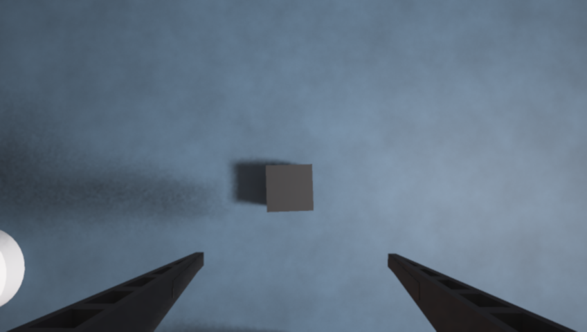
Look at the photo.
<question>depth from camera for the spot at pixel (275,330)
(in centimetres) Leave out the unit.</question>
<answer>26.6</answer>
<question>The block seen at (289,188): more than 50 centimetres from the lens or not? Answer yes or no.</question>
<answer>no</answer>
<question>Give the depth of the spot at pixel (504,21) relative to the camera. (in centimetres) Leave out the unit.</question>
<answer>28.3</answer>
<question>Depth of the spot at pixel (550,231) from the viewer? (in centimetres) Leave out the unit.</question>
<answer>27.5</answer>
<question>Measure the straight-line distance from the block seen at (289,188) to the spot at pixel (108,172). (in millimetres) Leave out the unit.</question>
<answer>203</answer>
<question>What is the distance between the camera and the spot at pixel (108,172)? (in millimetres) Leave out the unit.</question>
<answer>269</answer>
